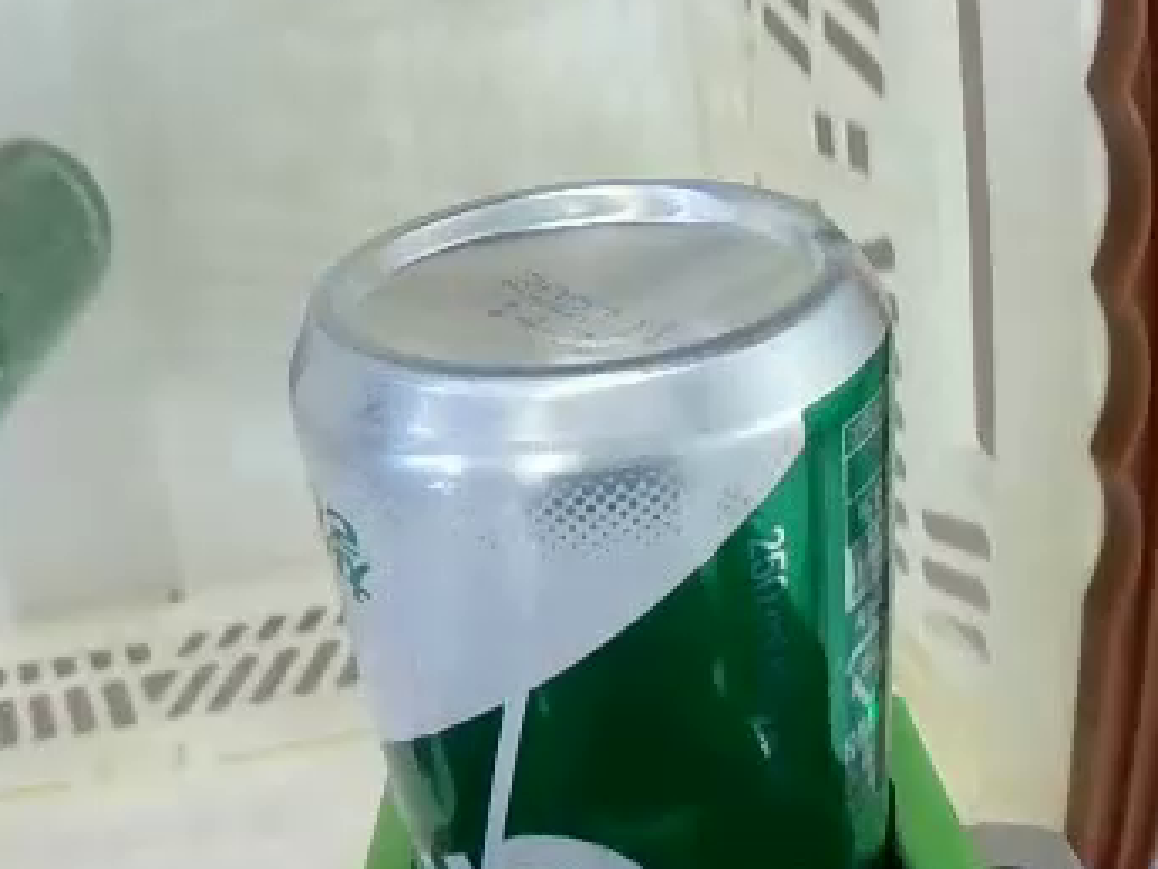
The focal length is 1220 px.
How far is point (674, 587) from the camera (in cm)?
8.4
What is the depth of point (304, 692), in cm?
30.1
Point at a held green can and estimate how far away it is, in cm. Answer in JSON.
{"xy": [617, 591], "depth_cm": 8.3}
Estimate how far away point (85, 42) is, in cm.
29.8
